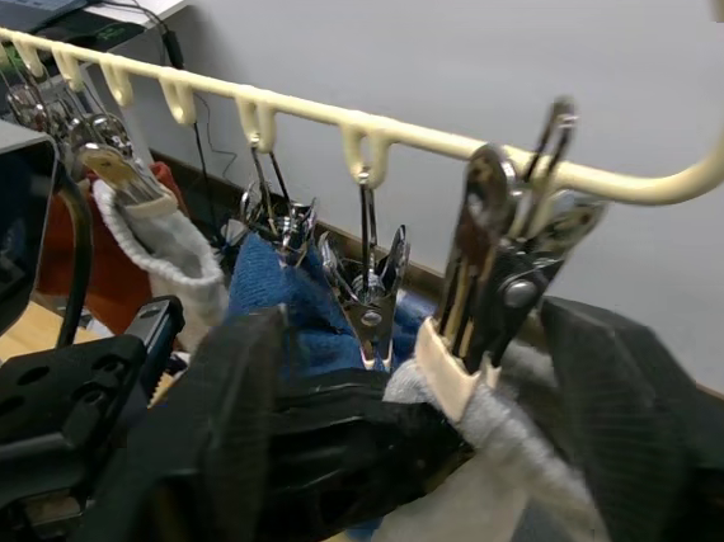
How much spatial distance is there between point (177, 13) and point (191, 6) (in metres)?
0.040

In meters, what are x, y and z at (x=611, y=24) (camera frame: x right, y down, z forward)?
(0.282, -0.278, 0.545)

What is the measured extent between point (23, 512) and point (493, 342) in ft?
0.301

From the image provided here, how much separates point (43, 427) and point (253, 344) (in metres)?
0.045

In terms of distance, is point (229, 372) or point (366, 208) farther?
point (366, 208)

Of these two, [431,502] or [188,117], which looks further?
[188,117]

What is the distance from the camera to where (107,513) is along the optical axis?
0.059m

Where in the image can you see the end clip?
(492,283)

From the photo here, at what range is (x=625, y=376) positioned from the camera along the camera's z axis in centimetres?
7.2

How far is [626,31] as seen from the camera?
540 mm

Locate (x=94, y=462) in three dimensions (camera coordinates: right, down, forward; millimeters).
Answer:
(-49, 35, 92)

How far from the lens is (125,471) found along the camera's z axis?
63mm

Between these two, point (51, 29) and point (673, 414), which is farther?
point (51, 29)

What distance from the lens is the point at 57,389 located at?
10.2 cm

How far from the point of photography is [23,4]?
89.6cm

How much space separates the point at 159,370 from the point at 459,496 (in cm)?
7.6

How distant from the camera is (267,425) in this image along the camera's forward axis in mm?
84

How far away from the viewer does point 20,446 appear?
0.294 feet
